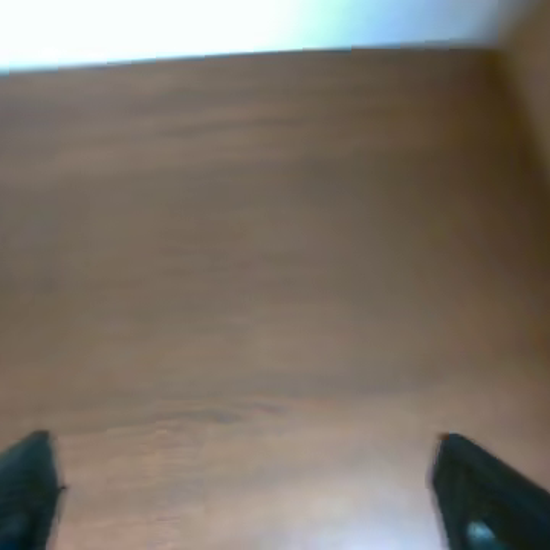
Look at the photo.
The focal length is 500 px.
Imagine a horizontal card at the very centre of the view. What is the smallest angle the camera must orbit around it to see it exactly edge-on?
68°.
